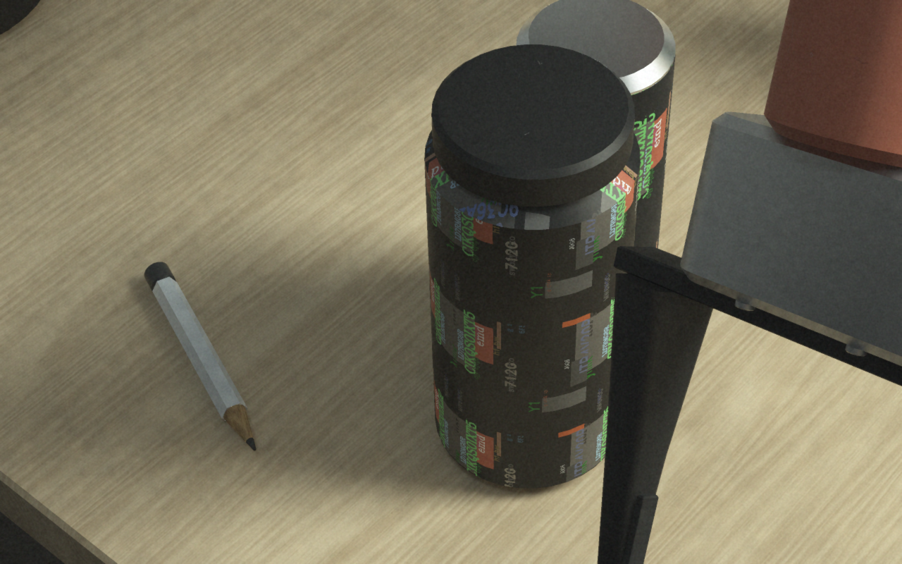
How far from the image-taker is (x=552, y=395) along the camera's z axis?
597mm

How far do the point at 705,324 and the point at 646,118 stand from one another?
147 mm

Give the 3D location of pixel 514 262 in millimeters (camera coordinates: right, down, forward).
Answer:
(19, -6, 551)

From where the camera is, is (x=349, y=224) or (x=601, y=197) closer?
(x=601, y=197)

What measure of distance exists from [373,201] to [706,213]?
0.32 meters

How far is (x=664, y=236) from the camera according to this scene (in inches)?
28.53

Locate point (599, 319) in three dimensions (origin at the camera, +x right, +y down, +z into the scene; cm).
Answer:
(4.7, 1.2, 58.1)

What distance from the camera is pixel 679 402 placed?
1.542 feet

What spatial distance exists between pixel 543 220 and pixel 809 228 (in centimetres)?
14.0

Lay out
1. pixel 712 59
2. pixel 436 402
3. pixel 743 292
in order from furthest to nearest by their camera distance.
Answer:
pixel 712 59 → pixel 436 402 → pixel 743 292

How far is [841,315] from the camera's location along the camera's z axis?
0.40 meters

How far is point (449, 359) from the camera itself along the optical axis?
0.60 metres

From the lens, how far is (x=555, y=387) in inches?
23.39

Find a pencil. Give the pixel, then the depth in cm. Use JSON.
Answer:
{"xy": [199, 350], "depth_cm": 67.5}

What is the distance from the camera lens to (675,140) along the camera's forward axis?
2.505 feet

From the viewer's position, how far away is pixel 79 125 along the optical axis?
30.62 inches

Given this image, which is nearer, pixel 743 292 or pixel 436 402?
pixel 743 292

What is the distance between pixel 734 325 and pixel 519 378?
133mm
